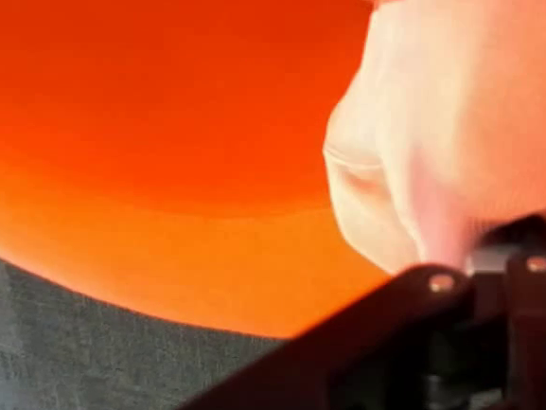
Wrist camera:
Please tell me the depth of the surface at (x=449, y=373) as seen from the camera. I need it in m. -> 0.12 m
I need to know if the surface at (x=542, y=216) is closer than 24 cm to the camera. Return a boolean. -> true
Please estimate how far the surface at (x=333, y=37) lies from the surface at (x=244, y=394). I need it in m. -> 0.55 m
